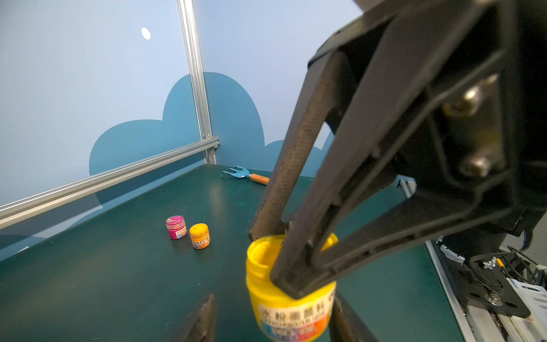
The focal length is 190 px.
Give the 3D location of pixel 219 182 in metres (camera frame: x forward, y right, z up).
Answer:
(0.588, -0.155, 0.010)

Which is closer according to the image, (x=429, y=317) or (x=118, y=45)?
(x=429, y=317)

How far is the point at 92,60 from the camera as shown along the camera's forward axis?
0.419m

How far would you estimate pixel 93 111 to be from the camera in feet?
1.428

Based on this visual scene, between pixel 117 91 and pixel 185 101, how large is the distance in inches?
8.12

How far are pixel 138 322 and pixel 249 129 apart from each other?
0.567 meters

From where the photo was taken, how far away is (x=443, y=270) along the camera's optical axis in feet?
0.989

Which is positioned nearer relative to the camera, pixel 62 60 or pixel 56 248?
pixel 56 248

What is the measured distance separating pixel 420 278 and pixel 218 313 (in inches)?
11.86

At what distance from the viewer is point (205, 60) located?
2.122 ft

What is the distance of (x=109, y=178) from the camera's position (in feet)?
1.471

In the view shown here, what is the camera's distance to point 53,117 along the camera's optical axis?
1.251 ft

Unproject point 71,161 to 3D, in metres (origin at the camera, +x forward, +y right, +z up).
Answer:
(0.416, -0.431, 0.052)

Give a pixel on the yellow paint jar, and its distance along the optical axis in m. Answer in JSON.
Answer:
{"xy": [291, 308], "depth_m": 0.070}

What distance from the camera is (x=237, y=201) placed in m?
0.487

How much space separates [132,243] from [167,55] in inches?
20.01

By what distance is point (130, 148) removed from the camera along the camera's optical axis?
1.707 feet

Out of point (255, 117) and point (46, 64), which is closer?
point (46, 64)
